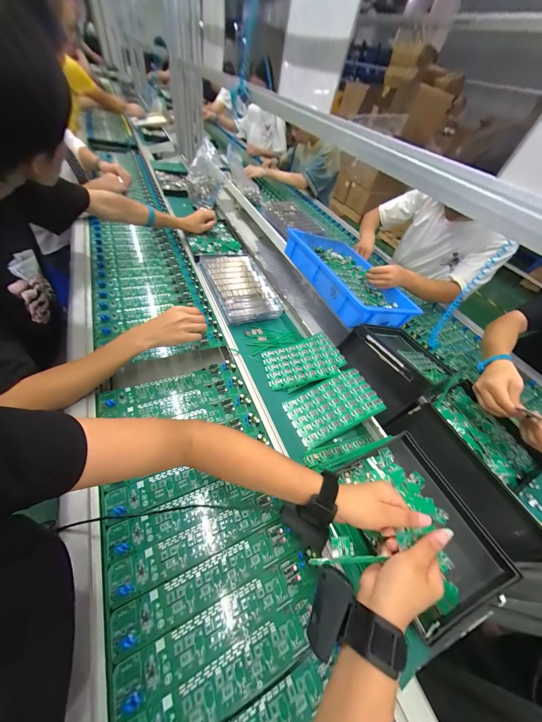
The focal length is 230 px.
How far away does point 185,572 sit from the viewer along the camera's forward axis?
0.33 metres

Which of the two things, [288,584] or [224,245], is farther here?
[224,245]

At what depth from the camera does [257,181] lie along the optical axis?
135.7 centimetres

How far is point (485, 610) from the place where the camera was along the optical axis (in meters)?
0.33

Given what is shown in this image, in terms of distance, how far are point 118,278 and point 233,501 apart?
0.68m

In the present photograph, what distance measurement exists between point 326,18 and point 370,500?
3.732 feet

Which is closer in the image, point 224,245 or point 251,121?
point 224,245

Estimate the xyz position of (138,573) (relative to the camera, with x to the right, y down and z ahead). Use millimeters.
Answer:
(-182, 292, 322)

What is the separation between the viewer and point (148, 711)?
258mm

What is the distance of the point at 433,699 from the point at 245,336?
96.1 centimetres

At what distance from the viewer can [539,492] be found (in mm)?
489

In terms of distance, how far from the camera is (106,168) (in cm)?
101.5

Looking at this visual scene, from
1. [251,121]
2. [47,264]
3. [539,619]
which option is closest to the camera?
[539,619]

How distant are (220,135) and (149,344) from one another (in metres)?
2.09

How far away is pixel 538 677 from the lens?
0.51 meters

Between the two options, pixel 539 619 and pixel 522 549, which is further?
pixel 522 549

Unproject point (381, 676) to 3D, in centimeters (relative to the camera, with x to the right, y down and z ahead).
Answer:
(9.9, 28.3, 21.0)

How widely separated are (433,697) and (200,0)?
2.40m

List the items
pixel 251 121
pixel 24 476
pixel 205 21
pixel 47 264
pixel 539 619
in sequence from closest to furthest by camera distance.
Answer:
pixel 24 476, pixel 539 619, pixel 47 264, pixel 205 21, pixel 251 121

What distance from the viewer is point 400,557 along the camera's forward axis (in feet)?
0.90

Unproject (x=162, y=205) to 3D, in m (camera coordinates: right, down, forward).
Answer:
(-0.513, -0.731, 1.104)

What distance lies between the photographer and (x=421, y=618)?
1.055 feet

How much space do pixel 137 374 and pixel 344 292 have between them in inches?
23.42
